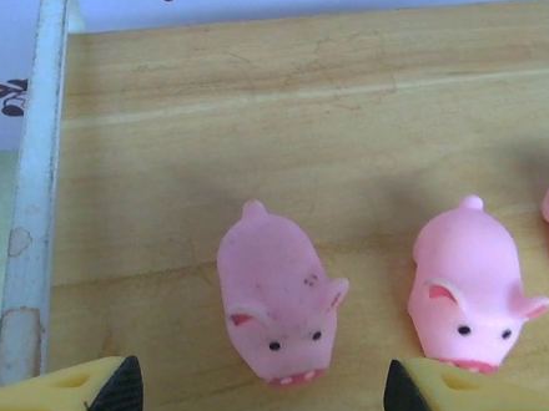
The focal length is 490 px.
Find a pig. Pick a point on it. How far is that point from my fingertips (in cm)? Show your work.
Where the fingertips would meet: at (265, 350), depth ≈ 9.5 cm
Pig: at (276, 298), depth ≈ 12.6 cm
Ahead = object depth − fingertip depth = 12.6 − 9.5 = 3.1 cm
Right of the fingertips ≈ 0.3 cm
Down from the fingertips ≈ -0.4 cm
Distance = √(ahead² + right² + down²) = √(3.1² + 0.3² + (-0.4)²) = 3.1 cm
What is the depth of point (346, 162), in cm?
18.6
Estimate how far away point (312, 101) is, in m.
0.204
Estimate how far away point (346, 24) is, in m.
0.233
